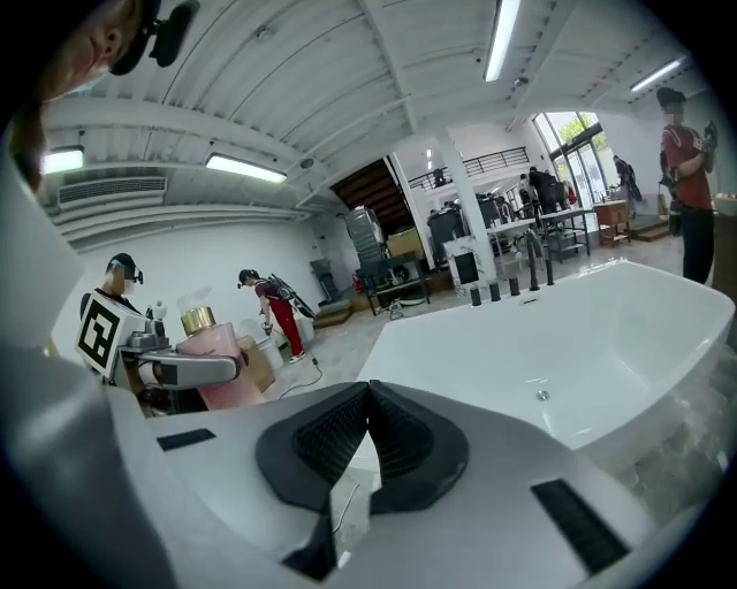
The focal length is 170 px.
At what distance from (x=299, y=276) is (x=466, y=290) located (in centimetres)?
334.5

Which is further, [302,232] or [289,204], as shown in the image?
[302,232]

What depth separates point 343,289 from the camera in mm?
5007

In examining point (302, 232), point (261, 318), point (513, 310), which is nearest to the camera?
point (513, 310)

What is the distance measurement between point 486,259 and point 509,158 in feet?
25.161

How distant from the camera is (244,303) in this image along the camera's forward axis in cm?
255.1

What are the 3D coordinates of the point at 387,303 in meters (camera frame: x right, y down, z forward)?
(0.328, 0.116, 3.151)

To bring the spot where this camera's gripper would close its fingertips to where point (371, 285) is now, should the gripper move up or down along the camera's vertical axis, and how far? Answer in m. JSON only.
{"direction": "up", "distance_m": 0.260}

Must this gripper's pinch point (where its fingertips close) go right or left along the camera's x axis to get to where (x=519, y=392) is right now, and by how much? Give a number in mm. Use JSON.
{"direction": "right", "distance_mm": 366}

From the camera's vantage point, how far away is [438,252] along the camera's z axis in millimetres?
2990

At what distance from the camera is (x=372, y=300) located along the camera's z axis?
339.0 cm

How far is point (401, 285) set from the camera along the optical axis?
2819mm

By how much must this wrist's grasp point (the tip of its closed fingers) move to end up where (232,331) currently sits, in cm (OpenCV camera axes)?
(-15.3, -1.2, 6.4)

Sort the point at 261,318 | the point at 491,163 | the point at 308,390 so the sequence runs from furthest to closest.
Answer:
the point at 491,163 → the point at 261,318 → the point at 308,390

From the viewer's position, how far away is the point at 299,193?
3.025 meters

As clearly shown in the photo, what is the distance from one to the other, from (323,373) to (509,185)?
403.05 inches

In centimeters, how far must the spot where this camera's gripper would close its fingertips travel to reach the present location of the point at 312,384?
178.6

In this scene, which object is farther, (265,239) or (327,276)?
(327,276)

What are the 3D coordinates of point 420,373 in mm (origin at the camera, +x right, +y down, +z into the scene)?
(160, 239, 507)

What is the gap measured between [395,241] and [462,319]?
8.117ft

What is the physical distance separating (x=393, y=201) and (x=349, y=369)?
3885 mm

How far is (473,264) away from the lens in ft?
7.214

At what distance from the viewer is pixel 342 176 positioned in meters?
2.868

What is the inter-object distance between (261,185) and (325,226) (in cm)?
241.8

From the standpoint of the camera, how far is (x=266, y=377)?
5.834ft

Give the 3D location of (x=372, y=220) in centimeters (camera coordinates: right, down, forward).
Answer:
(6.0, -149.9, 324.1)
